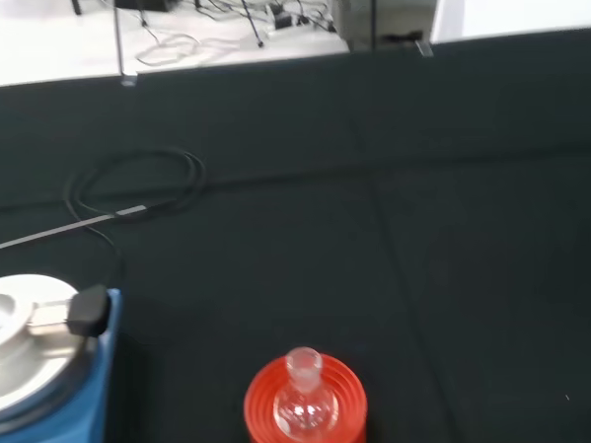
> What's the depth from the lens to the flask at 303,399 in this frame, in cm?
About 46.4 cm.
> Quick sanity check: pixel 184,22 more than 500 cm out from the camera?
No.
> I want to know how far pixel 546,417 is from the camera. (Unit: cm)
The camera is 50.4 cm from pixel 546,417.
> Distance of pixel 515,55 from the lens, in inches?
Around 38.5 in.
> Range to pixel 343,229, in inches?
Roughly 27.3 in.
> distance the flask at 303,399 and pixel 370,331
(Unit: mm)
~139 mm
